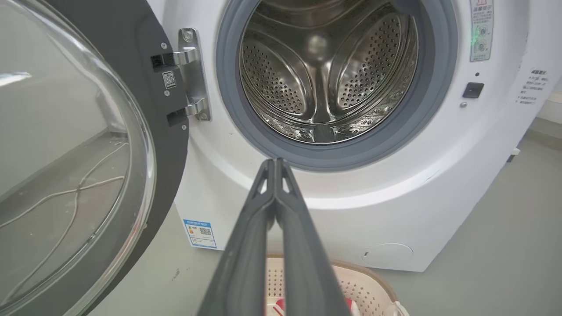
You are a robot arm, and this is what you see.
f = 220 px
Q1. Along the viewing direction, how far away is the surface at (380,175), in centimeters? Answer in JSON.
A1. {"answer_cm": 40.5}

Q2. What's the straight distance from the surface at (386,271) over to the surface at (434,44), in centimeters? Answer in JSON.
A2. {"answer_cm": 53.8}

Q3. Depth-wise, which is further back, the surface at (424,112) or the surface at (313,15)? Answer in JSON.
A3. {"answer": "surface at (313,15)"}

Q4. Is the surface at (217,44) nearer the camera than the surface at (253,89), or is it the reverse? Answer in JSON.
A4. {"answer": "surface at (217,44)"}

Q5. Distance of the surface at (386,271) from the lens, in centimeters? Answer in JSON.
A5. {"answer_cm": 55.6}

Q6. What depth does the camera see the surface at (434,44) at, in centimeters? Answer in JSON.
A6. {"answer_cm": 28.0}

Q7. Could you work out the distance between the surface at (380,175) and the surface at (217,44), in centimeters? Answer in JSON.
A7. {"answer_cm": 35.7}

